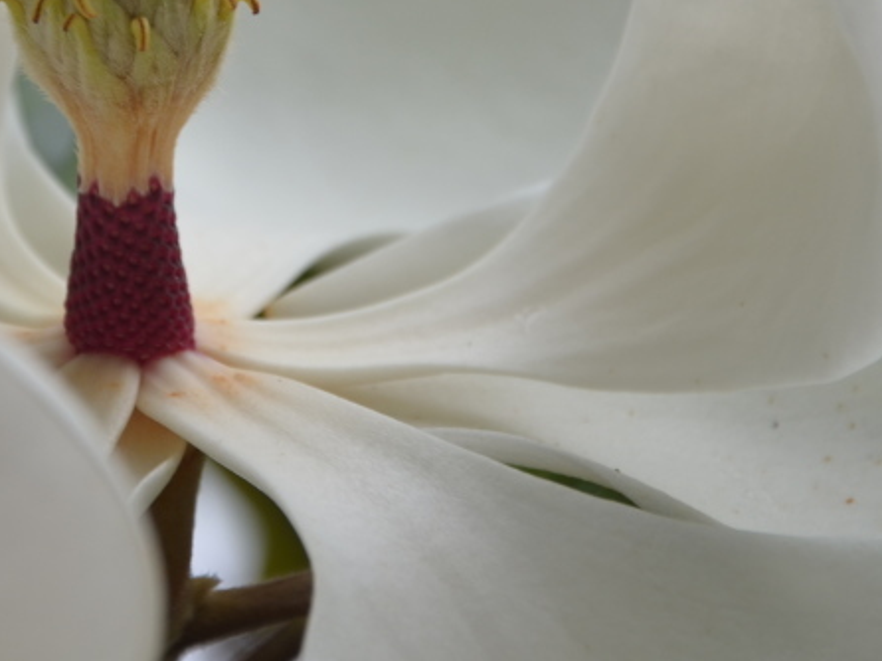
How far is the red stamen base from me, looking through this camera? In inches, please.
8.9 inches
What distance separates the flower stem at x=178, y=535 from the camera? In inches, please.
8.5 inches
The red stamen base — real length? In inches, please.
0.5 inches
